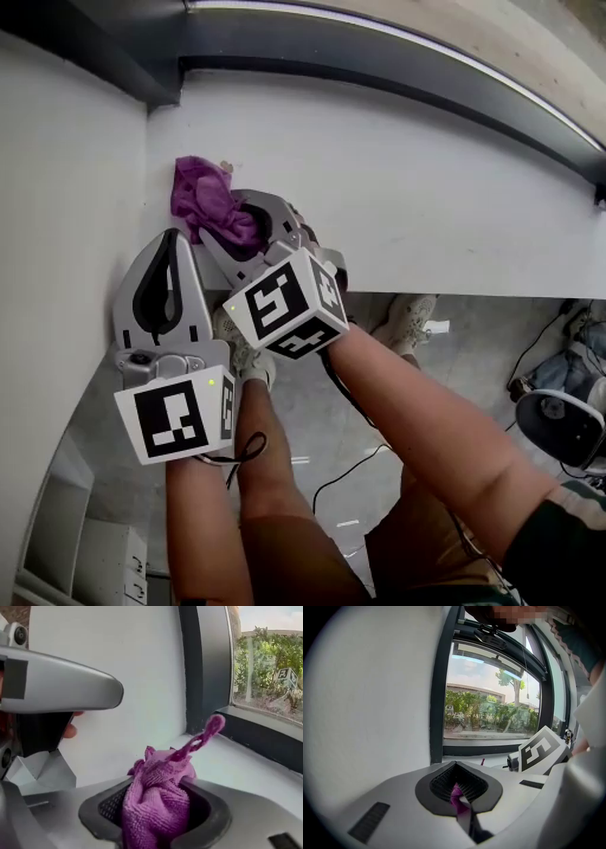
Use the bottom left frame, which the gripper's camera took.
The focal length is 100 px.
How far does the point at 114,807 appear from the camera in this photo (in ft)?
0.224

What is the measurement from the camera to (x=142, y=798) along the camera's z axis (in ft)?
0.244

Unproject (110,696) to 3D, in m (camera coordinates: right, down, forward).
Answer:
(-0.033, -0.024, 0.076)

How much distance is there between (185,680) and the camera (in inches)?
9.37

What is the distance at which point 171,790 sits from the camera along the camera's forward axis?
0.244 ft

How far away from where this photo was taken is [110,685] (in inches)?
2.90

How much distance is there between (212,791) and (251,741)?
0.649ft

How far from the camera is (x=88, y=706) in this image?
0.068 m

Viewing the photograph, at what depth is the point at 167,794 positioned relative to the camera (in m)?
0.071

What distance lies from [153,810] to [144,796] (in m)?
0.016

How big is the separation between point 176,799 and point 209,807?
2.6 cm

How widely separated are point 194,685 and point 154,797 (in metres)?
0.233

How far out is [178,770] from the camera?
0.271ft

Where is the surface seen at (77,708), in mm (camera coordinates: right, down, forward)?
(-53, -13, 65)

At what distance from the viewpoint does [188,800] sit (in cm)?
6.8

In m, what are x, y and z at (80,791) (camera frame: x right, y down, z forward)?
(-0.054, 0.048, 0.062)

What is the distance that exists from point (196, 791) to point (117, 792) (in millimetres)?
61
